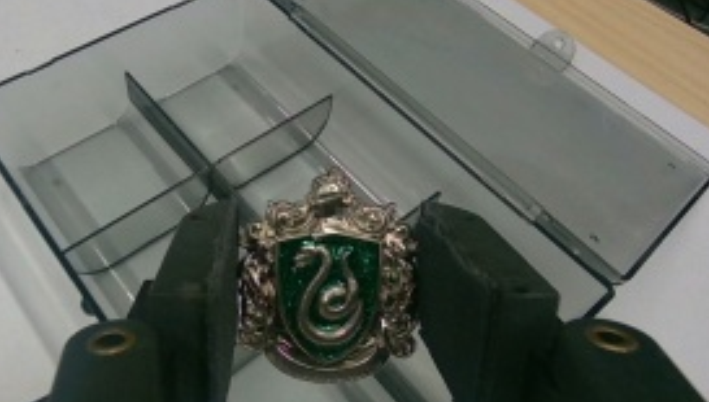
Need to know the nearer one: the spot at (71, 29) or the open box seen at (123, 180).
open box seen at (123, 180)

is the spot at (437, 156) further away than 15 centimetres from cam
yes

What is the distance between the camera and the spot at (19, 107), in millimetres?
190

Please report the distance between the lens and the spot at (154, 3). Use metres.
0.278

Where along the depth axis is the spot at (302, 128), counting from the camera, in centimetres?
22.4

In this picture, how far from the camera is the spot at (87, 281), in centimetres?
19.4

